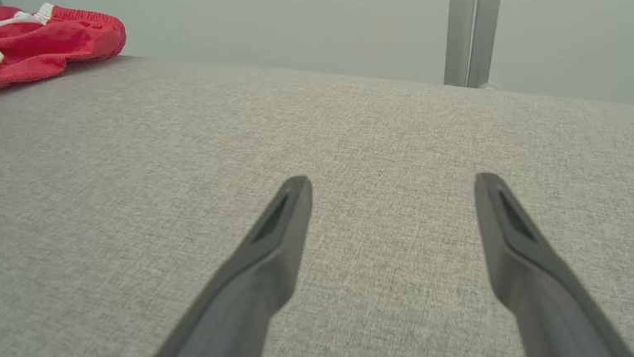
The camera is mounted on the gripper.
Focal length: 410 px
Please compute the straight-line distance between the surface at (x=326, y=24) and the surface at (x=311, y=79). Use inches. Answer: 12.2
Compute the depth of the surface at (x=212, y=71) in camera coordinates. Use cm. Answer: 39.4
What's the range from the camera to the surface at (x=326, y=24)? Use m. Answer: 0.627
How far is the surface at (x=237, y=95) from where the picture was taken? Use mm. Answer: 341
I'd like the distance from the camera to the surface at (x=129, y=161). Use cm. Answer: 26.9
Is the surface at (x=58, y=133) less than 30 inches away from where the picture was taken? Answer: yes
